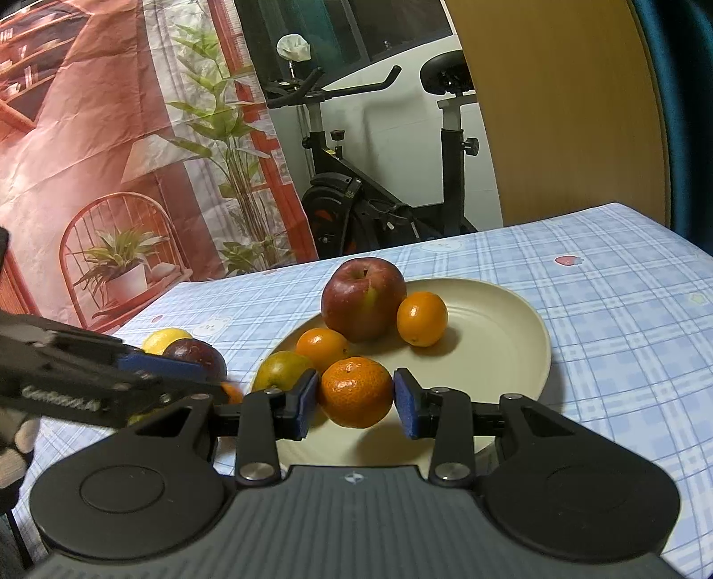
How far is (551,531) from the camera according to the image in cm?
3.5

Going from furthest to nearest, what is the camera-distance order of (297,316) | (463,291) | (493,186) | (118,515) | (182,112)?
(493,186) > (182,112) > (297,316) > (463,291) > (118,515)

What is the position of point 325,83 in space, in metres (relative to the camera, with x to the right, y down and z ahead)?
(-0.142, -1.047, 1.415)

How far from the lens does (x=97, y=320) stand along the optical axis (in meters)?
0.807

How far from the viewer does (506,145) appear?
480 mm

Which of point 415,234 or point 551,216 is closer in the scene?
point 551,216

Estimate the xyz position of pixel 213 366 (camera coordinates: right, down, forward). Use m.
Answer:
(-0.111, 0.057, 0.245)

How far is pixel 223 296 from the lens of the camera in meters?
0.509

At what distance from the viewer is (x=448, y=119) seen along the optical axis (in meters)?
0.824

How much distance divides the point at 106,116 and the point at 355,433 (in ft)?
3.739

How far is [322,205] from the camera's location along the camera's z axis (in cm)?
132.1

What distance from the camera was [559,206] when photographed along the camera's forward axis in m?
0.466

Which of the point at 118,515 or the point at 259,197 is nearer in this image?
the point at 118,515

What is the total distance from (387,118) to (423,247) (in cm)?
106.6

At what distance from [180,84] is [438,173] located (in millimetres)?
1037

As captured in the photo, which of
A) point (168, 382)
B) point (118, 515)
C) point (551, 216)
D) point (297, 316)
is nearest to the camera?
point (118, 515)

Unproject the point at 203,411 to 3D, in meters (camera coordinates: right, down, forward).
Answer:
(-0.039, 0.030, 0.077)

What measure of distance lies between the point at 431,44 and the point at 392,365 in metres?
1.234

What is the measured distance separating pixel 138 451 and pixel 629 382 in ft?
0.745

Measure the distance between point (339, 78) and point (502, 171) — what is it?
3.758 feet

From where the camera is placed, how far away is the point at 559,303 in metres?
0.234

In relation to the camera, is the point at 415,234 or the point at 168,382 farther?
the point at 415,234

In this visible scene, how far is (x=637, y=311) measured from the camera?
7.28 inches
